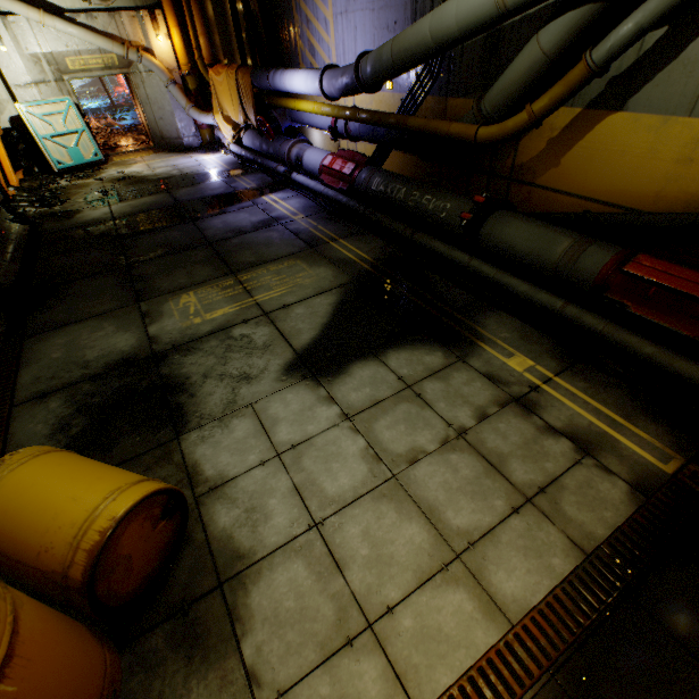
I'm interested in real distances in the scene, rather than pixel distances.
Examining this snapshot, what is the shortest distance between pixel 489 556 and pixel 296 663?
143cm

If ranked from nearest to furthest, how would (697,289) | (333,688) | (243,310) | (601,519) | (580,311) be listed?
(333,688)
(601,519)
(697,289)
(580,311)
(243,310)

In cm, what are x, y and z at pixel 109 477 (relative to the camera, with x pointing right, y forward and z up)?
(-160, 243, -86)

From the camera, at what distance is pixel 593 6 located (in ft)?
12.3

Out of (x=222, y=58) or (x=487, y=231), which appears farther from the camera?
(x=222, y=58)

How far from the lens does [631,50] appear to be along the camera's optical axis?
4149 mm

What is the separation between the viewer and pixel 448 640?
2224mm

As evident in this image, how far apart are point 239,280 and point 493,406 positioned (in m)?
4.32

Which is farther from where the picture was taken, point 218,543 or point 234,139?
point 234,139

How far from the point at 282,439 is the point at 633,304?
392cm

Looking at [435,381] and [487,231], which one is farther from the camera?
[487,231]

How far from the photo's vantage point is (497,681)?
2057mm

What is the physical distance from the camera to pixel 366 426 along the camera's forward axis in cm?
350

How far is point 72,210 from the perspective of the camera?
932 cm

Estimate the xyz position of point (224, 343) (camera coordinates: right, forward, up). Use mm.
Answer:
(-1597, 4643, 69)

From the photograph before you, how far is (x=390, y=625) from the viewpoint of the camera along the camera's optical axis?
2.30 meters

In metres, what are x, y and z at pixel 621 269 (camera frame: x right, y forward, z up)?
(2.97, 3.98, 0.87)

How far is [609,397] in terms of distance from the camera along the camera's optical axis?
11.7ft

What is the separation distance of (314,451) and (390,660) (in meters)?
1.58

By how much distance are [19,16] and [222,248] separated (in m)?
11.5

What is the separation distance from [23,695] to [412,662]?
190cm

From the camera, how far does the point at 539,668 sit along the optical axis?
208cm

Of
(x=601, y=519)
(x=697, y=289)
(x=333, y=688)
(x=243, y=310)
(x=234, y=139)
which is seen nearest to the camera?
(x=333, y=688)
